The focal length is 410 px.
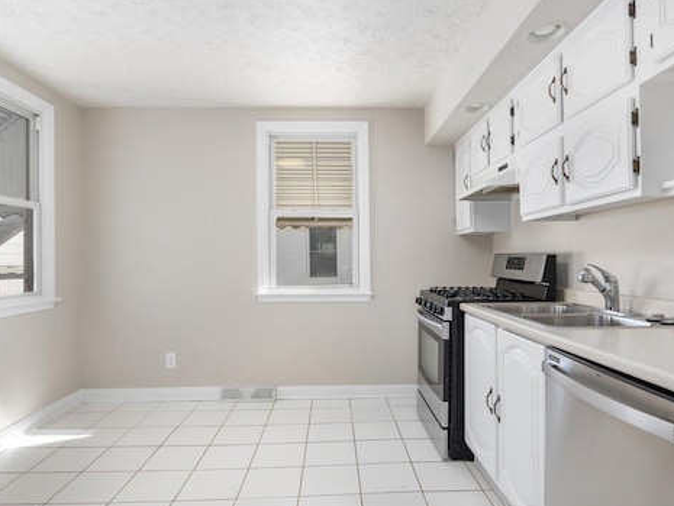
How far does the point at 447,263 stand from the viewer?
3.52m

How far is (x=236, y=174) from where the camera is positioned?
3528 millimetres

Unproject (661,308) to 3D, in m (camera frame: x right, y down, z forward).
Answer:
(1.36, 0.23, 1.69)

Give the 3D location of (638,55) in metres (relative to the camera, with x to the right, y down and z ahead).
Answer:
(1.04, -0.68, 1.41)

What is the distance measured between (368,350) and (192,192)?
2.03m

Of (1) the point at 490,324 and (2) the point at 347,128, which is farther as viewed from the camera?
(2) the point at 347,128

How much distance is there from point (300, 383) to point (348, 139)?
216 cm

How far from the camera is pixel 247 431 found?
112 inches

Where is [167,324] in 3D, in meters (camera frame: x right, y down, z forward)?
(-1.44, 0.61, 3.50)

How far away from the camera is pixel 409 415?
10.1 feet

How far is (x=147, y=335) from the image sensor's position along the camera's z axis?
11.5ft

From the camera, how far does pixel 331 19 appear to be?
2230 mm

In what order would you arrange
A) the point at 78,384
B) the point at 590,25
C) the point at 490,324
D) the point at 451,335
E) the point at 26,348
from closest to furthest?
the point at 590,25
the point at 490,324
the point at 451,335
the point at 26,348
the point at 78,384

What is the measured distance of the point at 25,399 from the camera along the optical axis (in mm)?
2873

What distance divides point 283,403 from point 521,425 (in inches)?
84.6

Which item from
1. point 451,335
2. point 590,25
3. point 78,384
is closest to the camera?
point 590,25

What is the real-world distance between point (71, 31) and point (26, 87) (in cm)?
86

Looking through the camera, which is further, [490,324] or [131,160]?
[131,160]

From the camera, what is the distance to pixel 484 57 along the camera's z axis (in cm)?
214

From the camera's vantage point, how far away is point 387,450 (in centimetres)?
252

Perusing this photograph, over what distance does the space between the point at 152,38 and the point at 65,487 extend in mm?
2539

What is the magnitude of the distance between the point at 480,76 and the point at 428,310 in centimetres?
145

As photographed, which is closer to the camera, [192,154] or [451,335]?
[451,335]
